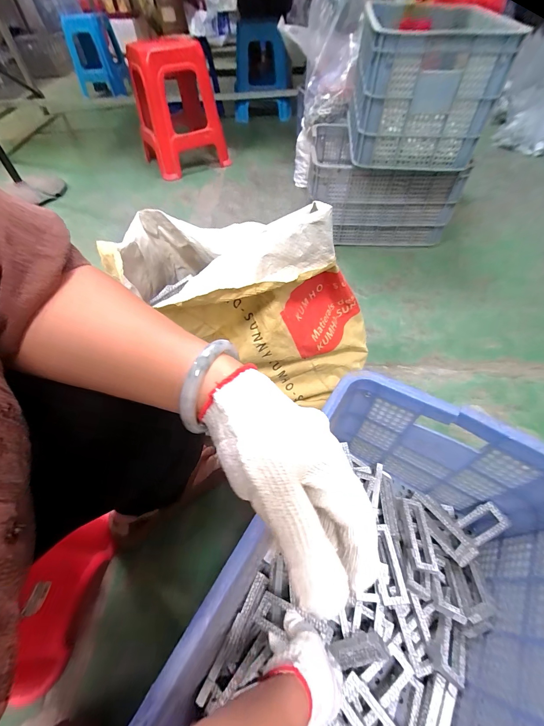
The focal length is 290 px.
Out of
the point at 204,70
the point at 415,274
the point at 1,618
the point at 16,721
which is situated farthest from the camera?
the point at 204,70

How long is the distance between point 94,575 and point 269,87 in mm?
2491

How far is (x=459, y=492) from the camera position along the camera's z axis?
0.53 metres

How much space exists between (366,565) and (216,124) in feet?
6.00

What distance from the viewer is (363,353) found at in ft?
2.05

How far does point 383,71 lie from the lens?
82.1 cm

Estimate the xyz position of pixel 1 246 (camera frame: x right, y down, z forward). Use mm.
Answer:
(-166, -71, 184)

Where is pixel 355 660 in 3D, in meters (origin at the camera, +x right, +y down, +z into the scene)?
(0.125, 0.442, 0.427)

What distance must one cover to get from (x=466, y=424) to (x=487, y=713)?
346mm

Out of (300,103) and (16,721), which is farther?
(300,103)

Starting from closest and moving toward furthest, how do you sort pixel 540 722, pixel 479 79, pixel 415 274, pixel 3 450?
1. pixel 3 450
2. pixel 540 722
3. pixel 479 79
4. pixel 415 274

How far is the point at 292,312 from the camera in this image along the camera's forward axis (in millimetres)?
457

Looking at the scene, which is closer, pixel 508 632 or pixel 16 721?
pixel 508 632

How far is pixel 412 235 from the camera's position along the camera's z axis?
1.12m

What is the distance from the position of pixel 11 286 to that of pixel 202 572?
53.3 cm

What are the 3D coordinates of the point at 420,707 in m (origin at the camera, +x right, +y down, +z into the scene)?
(0.215, 0.496, 0.412)

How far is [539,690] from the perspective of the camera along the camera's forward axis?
0.30 meters

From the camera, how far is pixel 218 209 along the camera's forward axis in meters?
1.32

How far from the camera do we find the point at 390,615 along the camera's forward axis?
1.565ft

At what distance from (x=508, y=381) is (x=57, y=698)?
1096 millimetres

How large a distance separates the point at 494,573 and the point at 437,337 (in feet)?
1.97

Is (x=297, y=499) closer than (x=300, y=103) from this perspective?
Yes

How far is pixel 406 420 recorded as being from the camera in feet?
1.54
